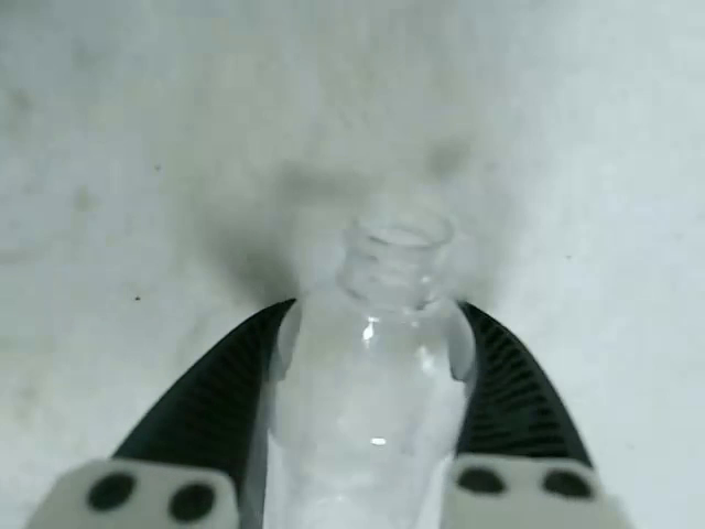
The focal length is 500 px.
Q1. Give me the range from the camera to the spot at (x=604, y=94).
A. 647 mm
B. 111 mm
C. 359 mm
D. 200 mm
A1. B

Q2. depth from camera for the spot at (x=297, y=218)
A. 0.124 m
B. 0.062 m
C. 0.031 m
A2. A

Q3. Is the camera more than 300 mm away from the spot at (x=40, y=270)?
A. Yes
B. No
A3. B

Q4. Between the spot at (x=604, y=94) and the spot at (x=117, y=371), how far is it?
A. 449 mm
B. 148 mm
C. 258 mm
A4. B

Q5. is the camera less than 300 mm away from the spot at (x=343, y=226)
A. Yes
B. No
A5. A

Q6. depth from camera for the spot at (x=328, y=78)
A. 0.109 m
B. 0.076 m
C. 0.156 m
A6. A

